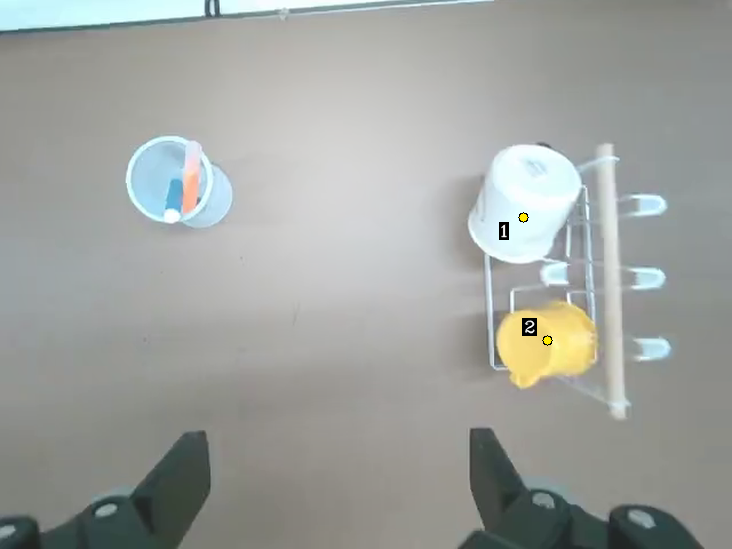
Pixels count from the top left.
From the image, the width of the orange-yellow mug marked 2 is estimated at 6.6 cm.
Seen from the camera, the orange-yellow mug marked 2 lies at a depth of 41.0 cm.
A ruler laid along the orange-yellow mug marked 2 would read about 9.8 cm.
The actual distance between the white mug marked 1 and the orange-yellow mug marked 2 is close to 11.7 cm.
